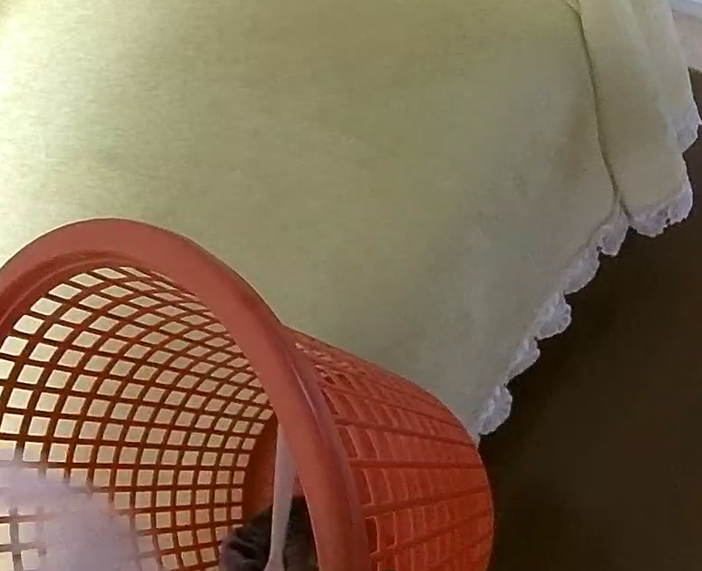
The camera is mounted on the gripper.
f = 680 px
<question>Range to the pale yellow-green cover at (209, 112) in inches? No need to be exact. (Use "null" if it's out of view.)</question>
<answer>~18 inches</answer>
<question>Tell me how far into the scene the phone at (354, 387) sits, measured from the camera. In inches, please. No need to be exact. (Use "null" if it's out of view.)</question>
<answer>null</answer>
